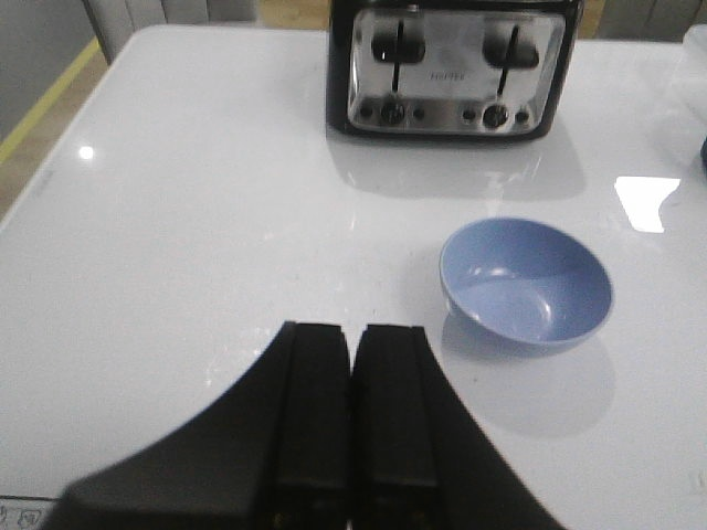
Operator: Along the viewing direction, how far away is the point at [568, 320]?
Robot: Around 0.449 metres.
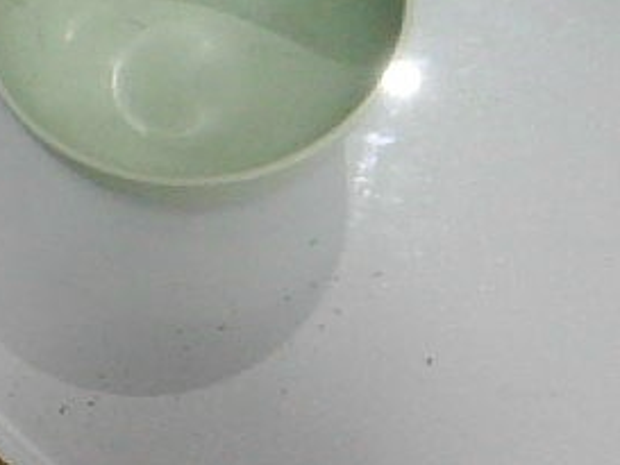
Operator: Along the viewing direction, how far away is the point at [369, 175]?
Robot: Around 0.386 metres.
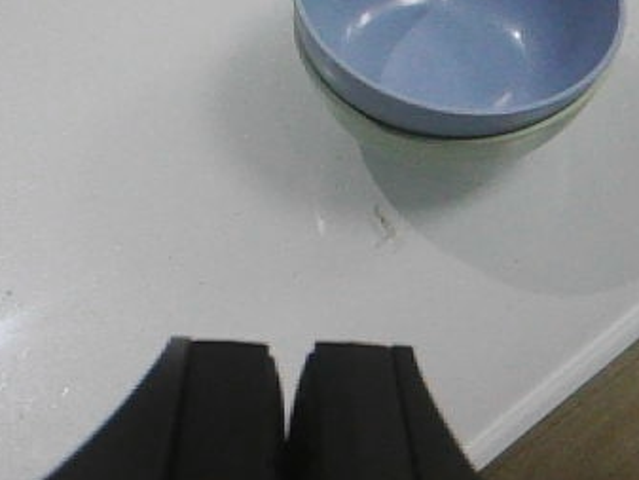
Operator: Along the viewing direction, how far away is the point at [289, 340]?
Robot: Around 0.377 metres.
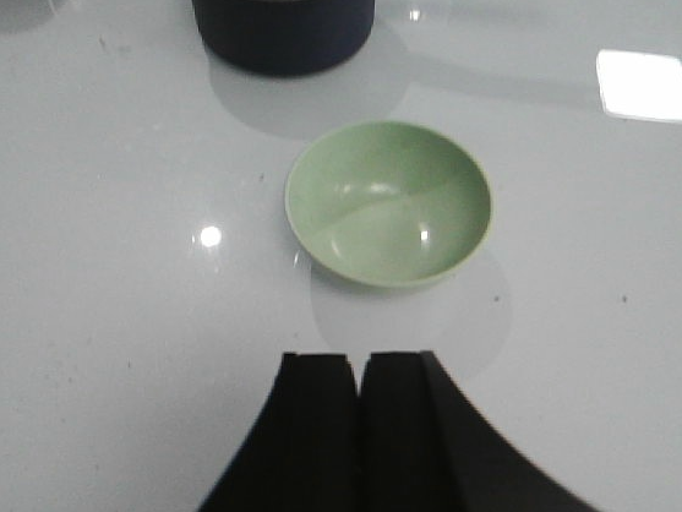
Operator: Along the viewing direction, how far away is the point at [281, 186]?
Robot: Around 0.459 metres.
